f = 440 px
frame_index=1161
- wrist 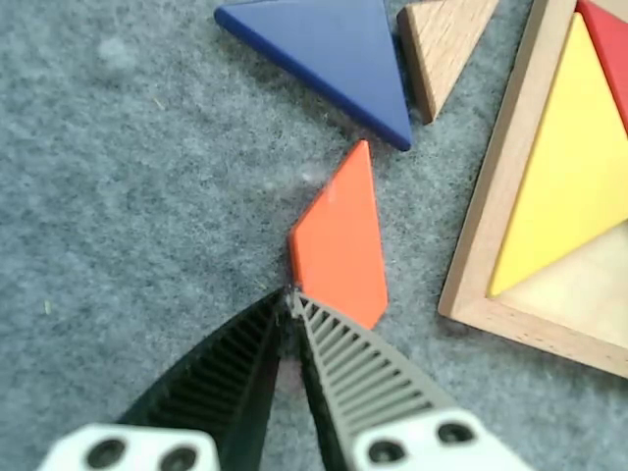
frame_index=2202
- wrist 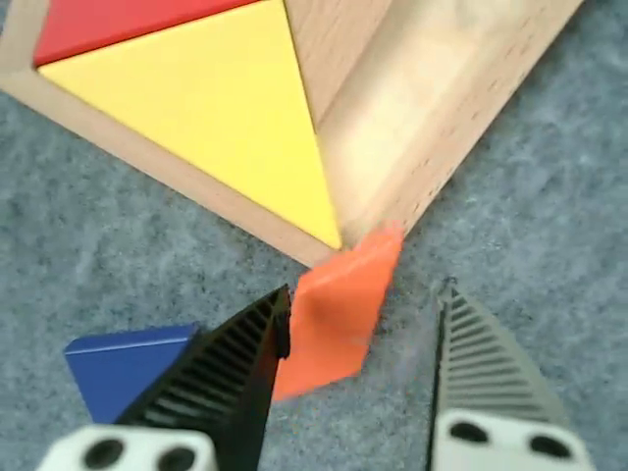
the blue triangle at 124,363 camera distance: 150 millimetres
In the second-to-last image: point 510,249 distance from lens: 134 millimetres
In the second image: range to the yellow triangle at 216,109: 119 millimetres
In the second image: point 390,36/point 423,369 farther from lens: Point 423,369
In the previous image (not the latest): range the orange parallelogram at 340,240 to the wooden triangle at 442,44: 63 millimetres
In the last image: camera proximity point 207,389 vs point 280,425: Point 207,389
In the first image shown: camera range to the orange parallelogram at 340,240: 122 millimetres
